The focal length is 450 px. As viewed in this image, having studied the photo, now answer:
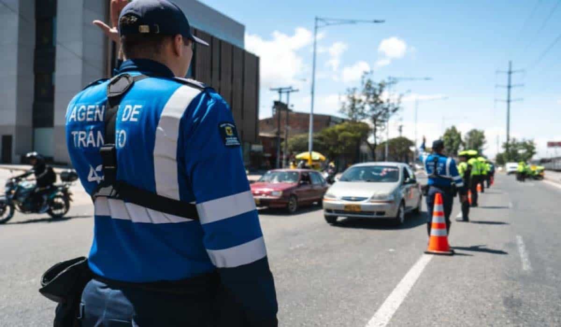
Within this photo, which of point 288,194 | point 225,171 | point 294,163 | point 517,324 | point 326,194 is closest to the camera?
point 225,171

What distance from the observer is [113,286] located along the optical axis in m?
1.49

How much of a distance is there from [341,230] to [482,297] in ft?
17.4

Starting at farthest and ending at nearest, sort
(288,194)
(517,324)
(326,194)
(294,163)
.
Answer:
(294,163) → (288,194) → (326,194) → (517,324)

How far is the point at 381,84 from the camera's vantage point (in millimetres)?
39906

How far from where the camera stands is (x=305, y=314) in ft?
14.5

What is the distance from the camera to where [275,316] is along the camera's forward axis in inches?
54.6

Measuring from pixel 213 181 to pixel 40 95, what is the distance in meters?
38.9

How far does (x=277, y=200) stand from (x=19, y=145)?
96.7 ft

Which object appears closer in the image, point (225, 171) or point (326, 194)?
point (225, 171)

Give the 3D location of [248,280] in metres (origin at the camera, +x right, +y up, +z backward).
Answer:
(-0.09, -0.35, -1.35)

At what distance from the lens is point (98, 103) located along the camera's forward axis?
5.11ft

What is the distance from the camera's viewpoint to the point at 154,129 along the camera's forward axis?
54.9 inches

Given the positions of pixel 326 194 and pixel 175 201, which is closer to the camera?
pixel 175 201

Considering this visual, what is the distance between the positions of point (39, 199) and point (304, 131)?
60295 millimetres

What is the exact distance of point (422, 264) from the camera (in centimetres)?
666

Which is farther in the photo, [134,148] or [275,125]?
[275,125]

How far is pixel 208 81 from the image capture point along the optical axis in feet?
145

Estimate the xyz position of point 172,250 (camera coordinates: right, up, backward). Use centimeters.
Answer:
(-34, -27, -144)

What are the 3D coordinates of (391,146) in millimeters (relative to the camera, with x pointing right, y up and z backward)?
(18028, 2695, -73875)

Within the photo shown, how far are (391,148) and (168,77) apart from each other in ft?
250

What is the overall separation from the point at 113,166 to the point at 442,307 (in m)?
4.15

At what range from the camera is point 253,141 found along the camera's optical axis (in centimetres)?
5253
